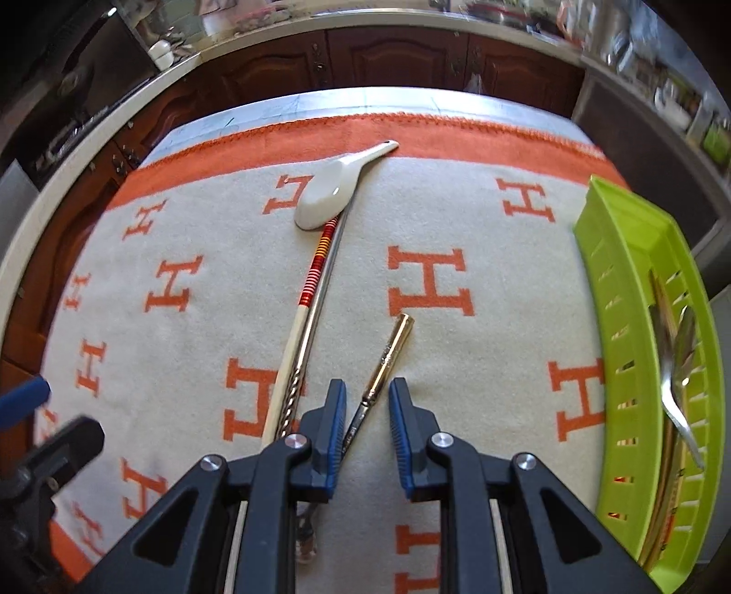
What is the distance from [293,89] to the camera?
56.5cm

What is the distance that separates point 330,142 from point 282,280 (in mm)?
149

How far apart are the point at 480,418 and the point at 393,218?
129 millimetres

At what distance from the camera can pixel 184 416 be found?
0.12m

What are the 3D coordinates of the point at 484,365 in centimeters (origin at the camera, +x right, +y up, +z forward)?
(5.9, -2.5, 13.0)

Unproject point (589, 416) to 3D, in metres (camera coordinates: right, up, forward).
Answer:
(0.125, -0.057, 0.112)

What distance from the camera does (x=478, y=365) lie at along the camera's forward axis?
0.428 feet

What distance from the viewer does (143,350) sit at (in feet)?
0.47

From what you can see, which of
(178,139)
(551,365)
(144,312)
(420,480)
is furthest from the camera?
(178,139)

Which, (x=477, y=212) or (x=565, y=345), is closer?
(x=565, y=345)

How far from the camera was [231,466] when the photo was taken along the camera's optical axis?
0.07 meters

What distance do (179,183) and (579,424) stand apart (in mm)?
382

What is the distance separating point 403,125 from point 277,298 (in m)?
0.21

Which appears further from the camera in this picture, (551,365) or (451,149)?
(451,149)

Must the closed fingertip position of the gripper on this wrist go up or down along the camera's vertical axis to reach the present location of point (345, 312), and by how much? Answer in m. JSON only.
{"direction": "up", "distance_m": 0.038}

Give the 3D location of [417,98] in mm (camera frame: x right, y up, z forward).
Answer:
(64, 272, 269)

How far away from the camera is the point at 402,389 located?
4.49 inches

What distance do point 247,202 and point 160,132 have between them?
0.53 meters

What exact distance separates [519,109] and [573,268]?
0.29 meters

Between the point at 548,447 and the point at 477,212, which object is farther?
the point at 477,212

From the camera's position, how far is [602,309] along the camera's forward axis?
129mm

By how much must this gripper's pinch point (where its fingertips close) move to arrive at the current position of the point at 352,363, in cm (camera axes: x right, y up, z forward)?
(-0.8, 1.3, 0.6)

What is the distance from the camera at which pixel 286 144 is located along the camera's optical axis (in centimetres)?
22.3

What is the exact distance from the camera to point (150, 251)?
0.592 feet

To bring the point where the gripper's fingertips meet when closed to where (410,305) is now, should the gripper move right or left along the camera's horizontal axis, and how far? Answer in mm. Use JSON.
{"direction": "right", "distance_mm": 22}

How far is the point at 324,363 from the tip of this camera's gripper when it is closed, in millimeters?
26

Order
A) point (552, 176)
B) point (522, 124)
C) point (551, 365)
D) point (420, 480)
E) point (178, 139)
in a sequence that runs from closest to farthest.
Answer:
point (420, 480) < point (551, 365) < point (552, 176) < point (522, 124) < point (178, 139)
